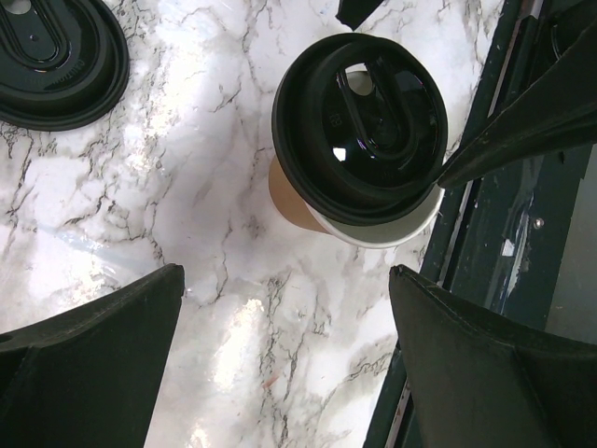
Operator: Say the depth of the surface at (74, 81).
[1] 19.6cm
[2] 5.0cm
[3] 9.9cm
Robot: [1]
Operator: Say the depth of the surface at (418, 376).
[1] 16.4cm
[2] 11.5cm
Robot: [2]
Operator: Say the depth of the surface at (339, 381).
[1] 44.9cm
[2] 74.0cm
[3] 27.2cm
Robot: [3]
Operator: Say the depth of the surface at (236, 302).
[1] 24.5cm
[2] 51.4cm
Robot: [1]
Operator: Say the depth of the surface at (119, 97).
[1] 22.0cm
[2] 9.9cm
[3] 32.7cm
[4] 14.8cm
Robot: [1]
